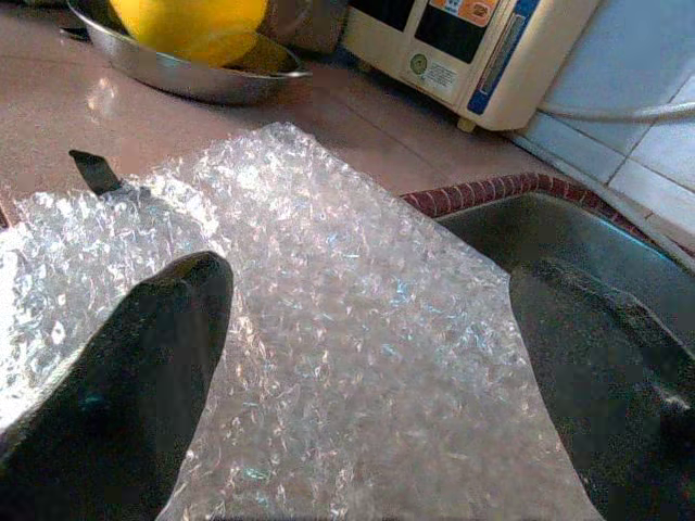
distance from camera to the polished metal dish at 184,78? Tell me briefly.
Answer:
It's 286 millimeters away.
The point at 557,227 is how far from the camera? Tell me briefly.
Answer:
Looks like 456 millimeters.
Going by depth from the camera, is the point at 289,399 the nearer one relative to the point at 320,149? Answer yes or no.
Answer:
yes
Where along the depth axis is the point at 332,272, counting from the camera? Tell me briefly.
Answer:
142 millimeters from the camera.
